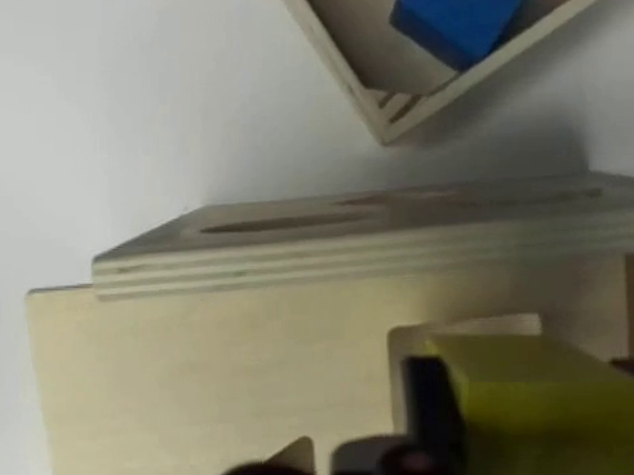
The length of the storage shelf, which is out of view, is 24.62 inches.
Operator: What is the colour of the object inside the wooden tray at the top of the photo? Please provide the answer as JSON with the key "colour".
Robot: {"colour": "blue"}
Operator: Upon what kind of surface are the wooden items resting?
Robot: The wooden items are resting on a plain, pale surface.
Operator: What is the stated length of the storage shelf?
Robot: 24.62 inches
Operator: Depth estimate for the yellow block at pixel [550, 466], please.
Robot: 5.6 inches
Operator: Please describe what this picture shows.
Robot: The picture shows a close view of light wooden pieces, including a board with cut-out openings and part of an open tray, together with coloured blocks and dark gripper parts near the lower edge.
